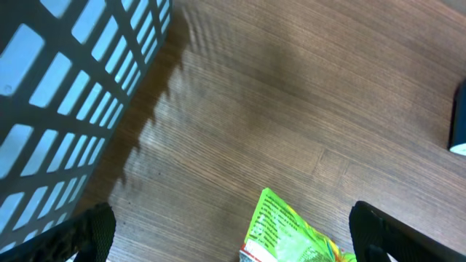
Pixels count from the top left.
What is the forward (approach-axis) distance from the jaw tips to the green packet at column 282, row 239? 10.4 cm from the fingertips.
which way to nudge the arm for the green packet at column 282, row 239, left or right Right, judging by the image.
